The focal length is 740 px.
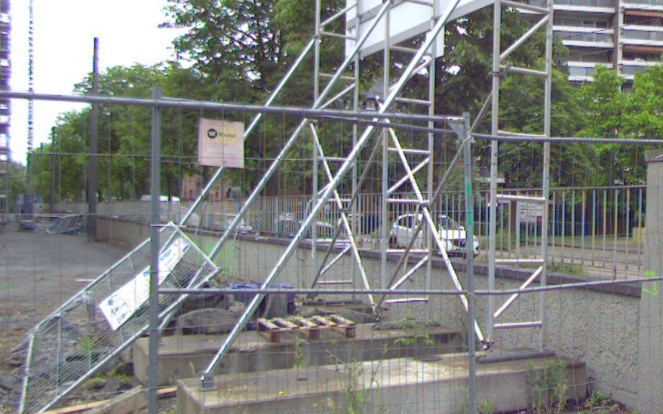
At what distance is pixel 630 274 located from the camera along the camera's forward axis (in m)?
5.59

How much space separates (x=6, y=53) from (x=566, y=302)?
240ft

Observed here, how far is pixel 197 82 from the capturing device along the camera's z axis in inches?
1068

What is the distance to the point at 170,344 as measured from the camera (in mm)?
6537

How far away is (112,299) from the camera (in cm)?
794

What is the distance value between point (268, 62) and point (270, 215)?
55.1 feet

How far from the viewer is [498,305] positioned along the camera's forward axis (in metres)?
6.96

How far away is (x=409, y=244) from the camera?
7808mm

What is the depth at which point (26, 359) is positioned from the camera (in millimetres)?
7599

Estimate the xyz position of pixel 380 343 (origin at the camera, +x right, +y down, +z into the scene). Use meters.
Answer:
(0.49, 1.28, 7.23)

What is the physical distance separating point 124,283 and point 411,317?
9.61 ft

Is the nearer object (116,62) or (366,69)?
(366,69)

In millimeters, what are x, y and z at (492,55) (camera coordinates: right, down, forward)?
(1260, -1145, 5734)

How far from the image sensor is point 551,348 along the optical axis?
19.9 feet

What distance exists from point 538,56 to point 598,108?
48.4m

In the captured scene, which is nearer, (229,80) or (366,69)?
(366,69)

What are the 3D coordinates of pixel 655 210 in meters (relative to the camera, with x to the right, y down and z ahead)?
(2.32, 0.02, 5.03)

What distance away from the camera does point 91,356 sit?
23.2 feet

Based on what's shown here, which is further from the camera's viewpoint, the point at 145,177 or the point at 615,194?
the point at 615,194

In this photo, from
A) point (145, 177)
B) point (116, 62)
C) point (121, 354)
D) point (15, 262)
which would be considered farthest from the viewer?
point (116, 62)

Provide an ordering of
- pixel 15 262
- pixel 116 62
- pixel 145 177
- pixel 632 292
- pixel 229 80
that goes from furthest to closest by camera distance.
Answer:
pixel 116 62 > pixel 229 80 > pixel 15 262 > pixel 632 292 > pixel 145 177

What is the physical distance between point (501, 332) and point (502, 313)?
18 centimetres

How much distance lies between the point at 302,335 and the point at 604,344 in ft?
9.03
